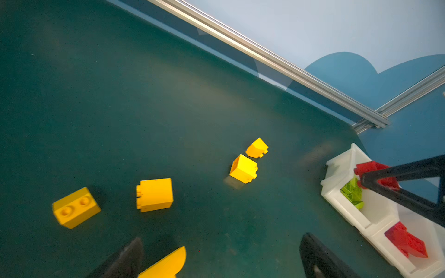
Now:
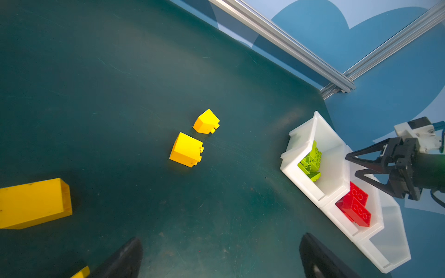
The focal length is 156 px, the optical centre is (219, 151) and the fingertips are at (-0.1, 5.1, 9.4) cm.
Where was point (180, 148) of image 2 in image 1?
[241, 166]
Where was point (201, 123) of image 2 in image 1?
[253, 148]
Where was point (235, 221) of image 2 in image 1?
[284, 236]
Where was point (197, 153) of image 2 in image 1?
[254, 171]
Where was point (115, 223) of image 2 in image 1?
[195, 219]
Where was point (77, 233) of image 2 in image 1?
[172, 222]
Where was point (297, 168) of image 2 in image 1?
[339, 193]
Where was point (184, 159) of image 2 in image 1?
[243, 176]
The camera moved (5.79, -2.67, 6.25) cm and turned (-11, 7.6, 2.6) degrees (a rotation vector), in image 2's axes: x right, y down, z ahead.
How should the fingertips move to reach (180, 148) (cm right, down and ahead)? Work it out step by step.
Same point in image 1: (241, 166)
Lens distortion: small
With the camera's turn undone = (241, 166) rotated by (11, -7.6, -2.6) degrees = (220, 135)
Disparity in x = 220 - 180 = 40 px
Pixels from centre = 220 - 219 = 1 px
Depth = (focal length * move right - pixels from centre * move ahead) / disparity = (156 * 5.79 - 1 * 6.25) / 40 = (903.24 - 6.25) / 40 = 896.99 / 40 = 22.4 cm
Right of the camera = (x - centre x) * depth / focal length = (180 - 219) * 22.4 / 156 = -5.6 cm
Down from the camera = (y - centre y) * depth / focal length = (148 - 151) * 22.4 / 156 = -0.4 cm
Offset = (right, down, depth) - fingertips = (-5.6, -0.4, 22.4) - (-0.1, 5.1, 9.4) = (-5.5, -5.5, 13.0) cm
Would the fingertips close on that exact spot? no
